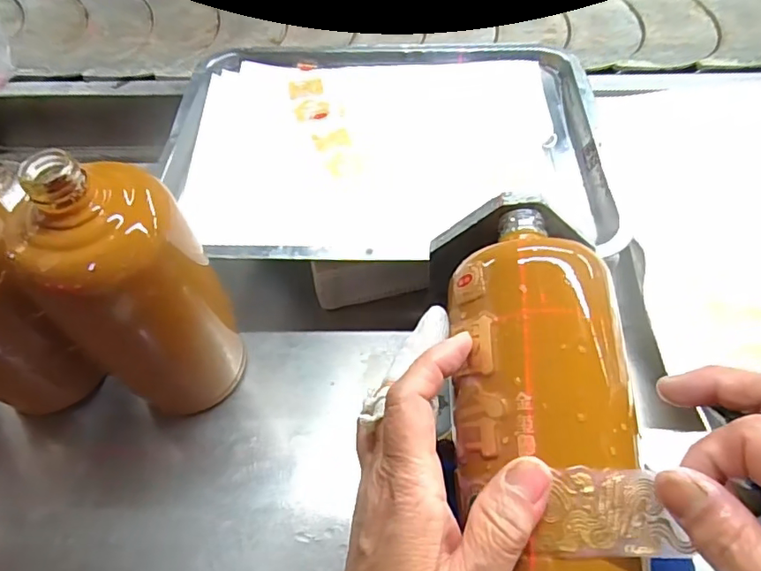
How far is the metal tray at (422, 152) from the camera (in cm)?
44.4
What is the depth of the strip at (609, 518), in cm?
21.1
